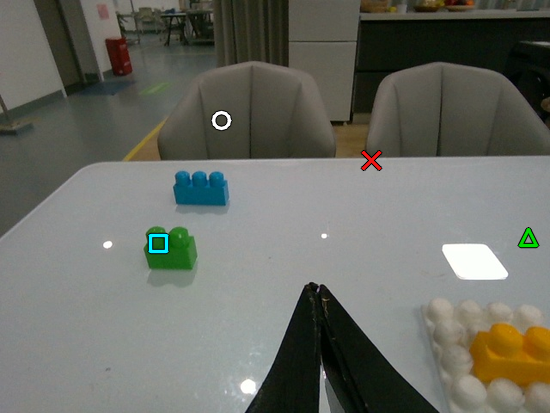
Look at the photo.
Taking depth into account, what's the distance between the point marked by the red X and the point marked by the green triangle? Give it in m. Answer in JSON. {"result_m": 0.374}
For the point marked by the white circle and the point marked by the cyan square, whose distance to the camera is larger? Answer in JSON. {"result": "point marked by the white circle"}
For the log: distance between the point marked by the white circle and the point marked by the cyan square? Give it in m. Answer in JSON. {"result_m": 0.564}
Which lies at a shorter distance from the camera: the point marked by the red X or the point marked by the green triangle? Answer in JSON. {"result": "point marked by the green triangle"}
